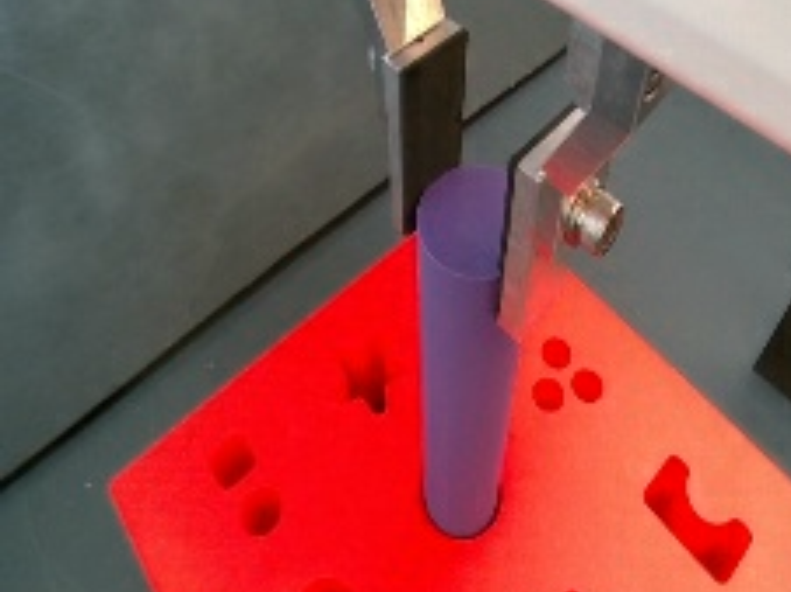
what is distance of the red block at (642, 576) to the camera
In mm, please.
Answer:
Approximately 224 mm
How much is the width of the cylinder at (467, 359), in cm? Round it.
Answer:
Approximately 3 cm
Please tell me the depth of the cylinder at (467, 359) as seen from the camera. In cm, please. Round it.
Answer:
Approximately 16 cm
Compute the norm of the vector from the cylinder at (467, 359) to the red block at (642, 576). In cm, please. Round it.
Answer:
Approximately 12 cm
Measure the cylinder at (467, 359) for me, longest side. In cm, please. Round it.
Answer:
Approximately 12 cm
